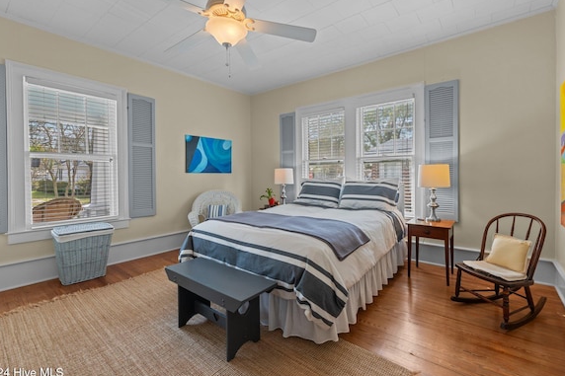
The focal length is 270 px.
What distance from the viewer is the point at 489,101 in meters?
3.01

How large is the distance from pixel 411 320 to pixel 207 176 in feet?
12.2

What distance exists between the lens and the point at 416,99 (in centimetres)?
349

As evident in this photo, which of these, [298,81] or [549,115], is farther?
[298,81]

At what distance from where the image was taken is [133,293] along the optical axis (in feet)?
9.22

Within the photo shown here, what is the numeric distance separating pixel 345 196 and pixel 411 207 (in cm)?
93

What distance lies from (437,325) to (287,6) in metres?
3.11

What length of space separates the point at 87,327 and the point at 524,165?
4.40 meters

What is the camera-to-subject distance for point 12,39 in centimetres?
287

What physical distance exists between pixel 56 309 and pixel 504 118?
4862 mm

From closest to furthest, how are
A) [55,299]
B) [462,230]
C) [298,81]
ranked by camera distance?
[55,299] < [462,230] < [298,81]

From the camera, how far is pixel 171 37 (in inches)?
128

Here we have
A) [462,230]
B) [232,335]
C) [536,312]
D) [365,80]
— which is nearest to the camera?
[232,335]

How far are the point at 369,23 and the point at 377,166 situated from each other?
1.87 meters

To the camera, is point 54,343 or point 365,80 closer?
point 54,343

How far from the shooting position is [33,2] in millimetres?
2600

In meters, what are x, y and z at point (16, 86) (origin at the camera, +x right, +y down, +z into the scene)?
(-2.80, -1.08, 2.91)

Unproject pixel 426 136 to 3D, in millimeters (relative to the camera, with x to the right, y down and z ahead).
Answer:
(1861, -666, 3438)

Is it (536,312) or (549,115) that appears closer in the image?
(536,312)

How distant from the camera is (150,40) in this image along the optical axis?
131 inches

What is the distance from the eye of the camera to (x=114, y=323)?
2.27 metres

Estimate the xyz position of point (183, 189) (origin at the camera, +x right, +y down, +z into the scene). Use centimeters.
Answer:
(-160, 3, 445)

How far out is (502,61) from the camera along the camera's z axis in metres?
2.92
